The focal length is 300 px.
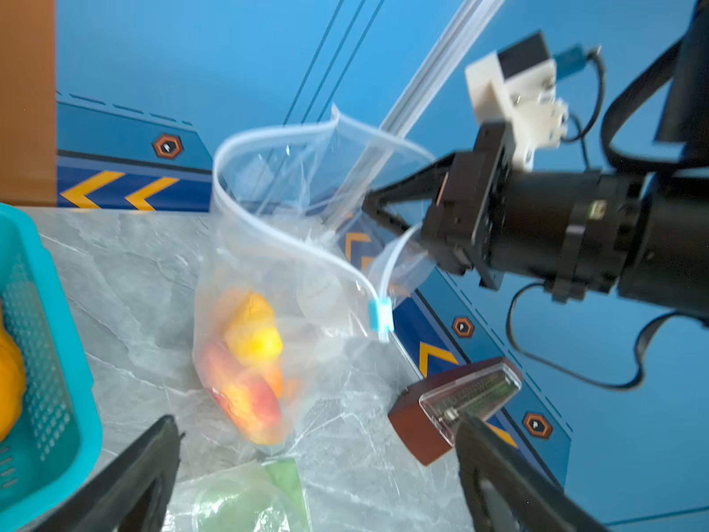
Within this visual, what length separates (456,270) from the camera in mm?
199

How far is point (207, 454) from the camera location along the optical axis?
0.328 meters

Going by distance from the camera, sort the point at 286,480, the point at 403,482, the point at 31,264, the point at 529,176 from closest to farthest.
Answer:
the point at 529,176 < the point at 31,264 < the point at 286,480 < the point at 403,482

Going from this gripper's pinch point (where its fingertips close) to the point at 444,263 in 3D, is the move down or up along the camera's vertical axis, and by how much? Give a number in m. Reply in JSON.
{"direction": "up", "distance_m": 0.050}

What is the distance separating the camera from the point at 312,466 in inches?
15.69

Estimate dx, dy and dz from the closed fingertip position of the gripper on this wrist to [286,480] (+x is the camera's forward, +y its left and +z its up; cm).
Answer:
(27.1, 7.5, -20.1)

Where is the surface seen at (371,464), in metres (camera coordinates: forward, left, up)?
(0.456, -0.022, -0.278)

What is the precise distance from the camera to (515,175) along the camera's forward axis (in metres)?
0.179

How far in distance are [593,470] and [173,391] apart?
26.45 inches

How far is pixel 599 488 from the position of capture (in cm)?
55.0

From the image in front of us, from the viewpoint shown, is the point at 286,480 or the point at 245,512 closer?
the point at 245,512

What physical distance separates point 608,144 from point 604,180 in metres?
0.020

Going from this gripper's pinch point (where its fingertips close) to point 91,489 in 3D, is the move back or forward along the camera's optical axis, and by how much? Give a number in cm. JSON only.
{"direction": "back", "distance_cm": 3.7}

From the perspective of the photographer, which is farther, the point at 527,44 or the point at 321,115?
the point at 321,115

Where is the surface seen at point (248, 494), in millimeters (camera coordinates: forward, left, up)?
(329, 122, -243)

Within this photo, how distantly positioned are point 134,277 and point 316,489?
36.7 cm

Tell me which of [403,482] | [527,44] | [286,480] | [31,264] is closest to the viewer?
[527,44]

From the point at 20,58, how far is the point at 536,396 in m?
0.868

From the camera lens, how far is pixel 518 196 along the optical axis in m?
0.172

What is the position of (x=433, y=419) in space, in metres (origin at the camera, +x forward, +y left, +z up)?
(0.494, -0.121, -0.227)

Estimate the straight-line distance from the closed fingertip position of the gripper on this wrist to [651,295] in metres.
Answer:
0.154

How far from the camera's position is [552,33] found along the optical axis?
0.534 meters

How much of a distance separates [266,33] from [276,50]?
28 millimetres

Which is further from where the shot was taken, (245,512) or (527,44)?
(245,512)

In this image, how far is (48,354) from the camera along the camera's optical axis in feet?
0.730

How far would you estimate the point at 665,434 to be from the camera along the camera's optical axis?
1.635 ft

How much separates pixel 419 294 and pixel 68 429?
63.7cm
